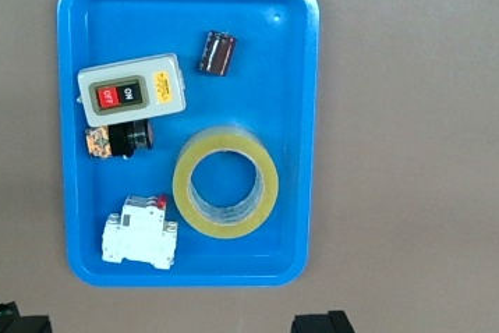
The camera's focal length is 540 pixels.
Between the blue tray @ <113, 20> and the tape, the tinier object in reality is the tape.
Left/right direction to push the tape to the blue tray @ <113, 20>: left.
For the yellow label to be centred across the width of the image, it must move to the right.
The vertical direction in the picture that takes the tape to the blue tray @ <113, 20> is up.
Looking at the image, the yellow label is positioned relative to the tape in this vertical direction: up.
